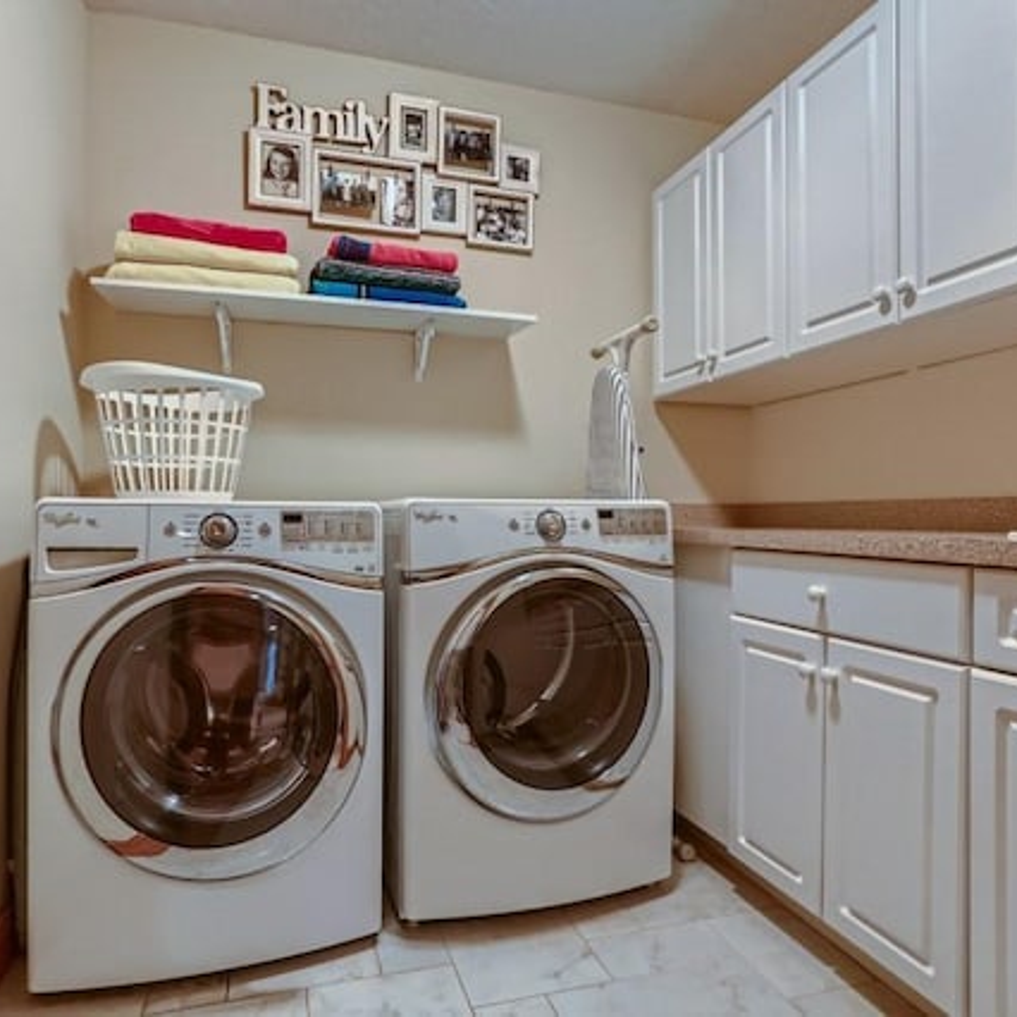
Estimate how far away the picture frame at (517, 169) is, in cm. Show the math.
Edges: (520, 146), (520, 191)
Physical size ≈ 14.6 cm
Apparent size = 191 − 146 = 45 px
Focal length ≈ 750 px
Depth = focal length × physical size ÷ apparent size = 750 × 14.6 ÷ 45 = 243.3 cm
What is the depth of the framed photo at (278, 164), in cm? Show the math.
Edges: (277, 131), (277, 211)
Physical size ≈ 23.6 cm
Apparent size = 211 − 131 = 80 px
Depth = focal length × physical size ÷ apparent size = 750 × 23.6 ÷ 80 = 221.2 cm
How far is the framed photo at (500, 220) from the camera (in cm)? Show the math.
Edges: (500, 189), (500, 251)
Physical size ≈ 19.9 cm
Apparent size = 251 − 189 = 62 px
Depth = focal length × physical size ÷ apparent size = 750 × 19.9 ÷ 62 = 240.7 cm
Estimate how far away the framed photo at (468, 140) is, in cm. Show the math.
Edges: (468, 110), (468, 179)
Physical size ≈ 21.9 cm
Apparent size = 179 − 110 = 69 px
Depth = focal length × physical size ÷ apparent size = 750 × 21.9 ÷ 69 = 238.0 cm
